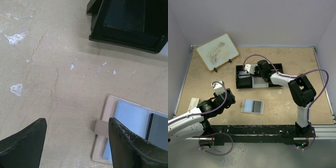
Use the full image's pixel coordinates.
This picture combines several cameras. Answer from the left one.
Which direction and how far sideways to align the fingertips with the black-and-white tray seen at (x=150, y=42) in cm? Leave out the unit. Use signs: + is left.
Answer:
-10.8
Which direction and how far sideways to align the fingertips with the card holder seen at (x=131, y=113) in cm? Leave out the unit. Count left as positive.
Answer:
-8.1
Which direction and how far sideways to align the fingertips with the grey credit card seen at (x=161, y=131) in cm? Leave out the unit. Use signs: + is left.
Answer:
-13.9
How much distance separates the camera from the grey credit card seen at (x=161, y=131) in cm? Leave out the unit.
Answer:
29.5
